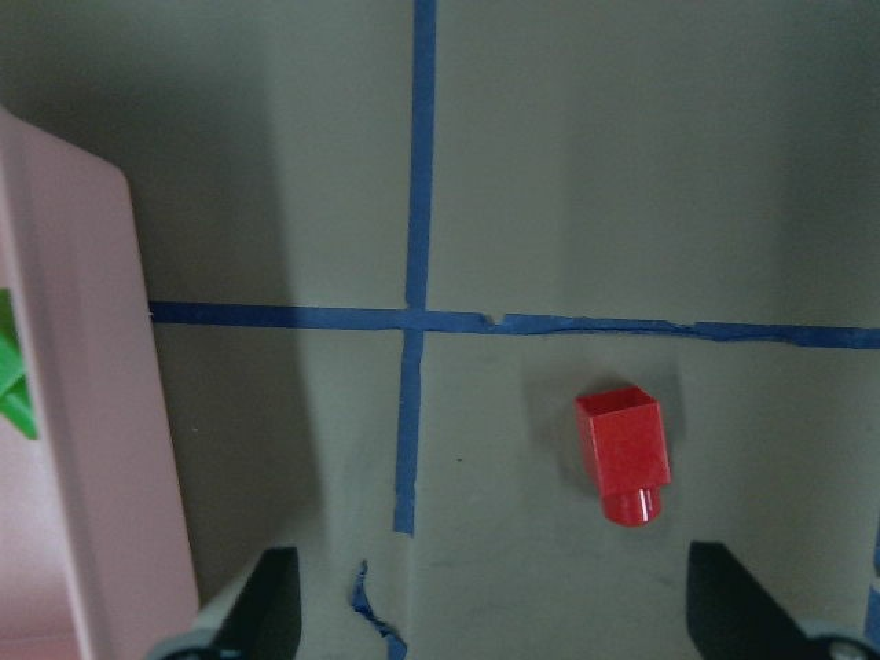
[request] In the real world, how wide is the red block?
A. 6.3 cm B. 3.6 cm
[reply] B. 3.6 cm
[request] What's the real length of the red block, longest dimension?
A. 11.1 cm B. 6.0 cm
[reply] B. 6.0 cm
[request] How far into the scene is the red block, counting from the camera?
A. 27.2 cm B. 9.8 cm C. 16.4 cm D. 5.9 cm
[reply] A. 27.2 cm
